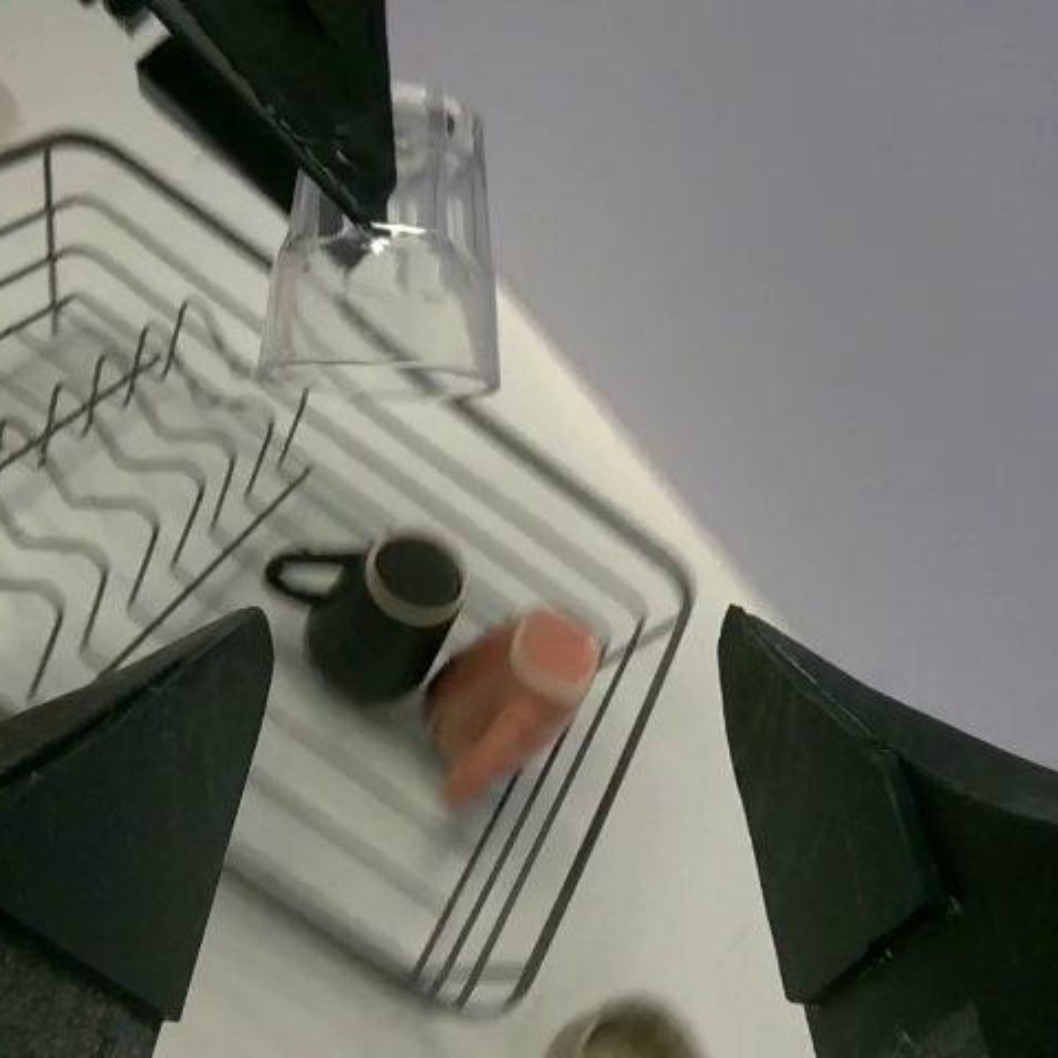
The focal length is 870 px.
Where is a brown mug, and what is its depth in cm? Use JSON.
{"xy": [501, 699], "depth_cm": 39.5}
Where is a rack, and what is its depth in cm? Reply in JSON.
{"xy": [56, 472], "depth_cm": 45.3}
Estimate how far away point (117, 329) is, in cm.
52.1
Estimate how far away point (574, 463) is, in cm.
64.1
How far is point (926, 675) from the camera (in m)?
0.577
